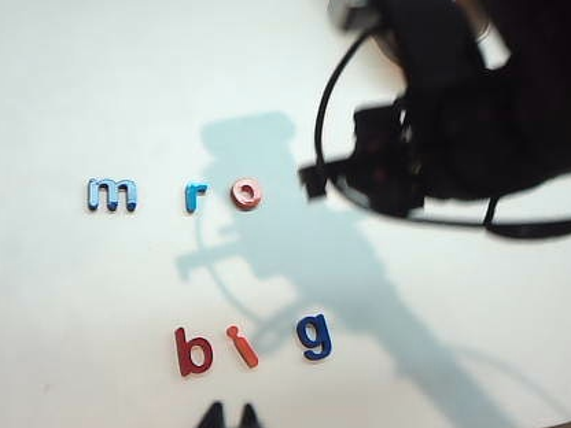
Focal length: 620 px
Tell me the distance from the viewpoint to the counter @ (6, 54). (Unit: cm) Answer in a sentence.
The range from the camera to the counter @ (6, 54) is 47.5 centimeters.
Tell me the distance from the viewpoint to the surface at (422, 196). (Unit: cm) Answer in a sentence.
The range from the camera to the surface at (422, 196) is 30.6 centimeters.
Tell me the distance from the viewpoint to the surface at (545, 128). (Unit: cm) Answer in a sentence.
The range from the camera to the surface at (545, 128) is 23.5 centimeters.
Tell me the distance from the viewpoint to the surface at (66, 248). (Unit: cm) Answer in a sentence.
The range from the camera to the surface at (66, 248) is 43.4 centimeters.
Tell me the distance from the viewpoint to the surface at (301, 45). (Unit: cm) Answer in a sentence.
The range from the camera to the surface at (301, 45) is 58.9 centimeters.
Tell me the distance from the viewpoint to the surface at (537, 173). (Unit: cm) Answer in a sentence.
The range from the camera to the surface at (537, 173) is 25.8 centimeters.
